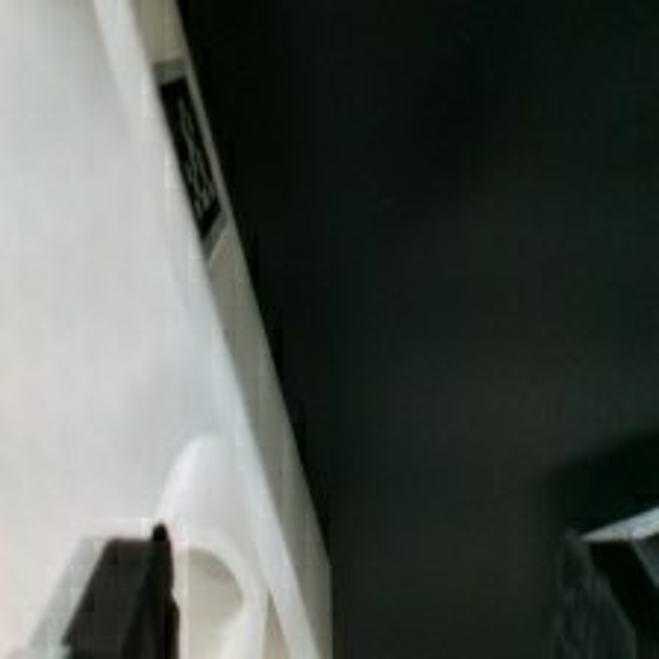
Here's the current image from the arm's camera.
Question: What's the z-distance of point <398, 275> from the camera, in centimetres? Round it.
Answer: 13

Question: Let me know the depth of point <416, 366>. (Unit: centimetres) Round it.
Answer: 13

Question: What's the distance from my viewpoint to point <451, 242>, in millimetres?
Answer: 128

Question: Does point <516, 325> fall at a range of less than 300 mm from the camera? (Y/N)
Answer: Y.

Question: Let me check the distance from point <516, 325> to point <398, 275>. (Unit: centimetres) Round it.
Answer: 4

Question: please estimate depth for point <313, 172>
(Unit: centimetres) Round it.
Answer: 12

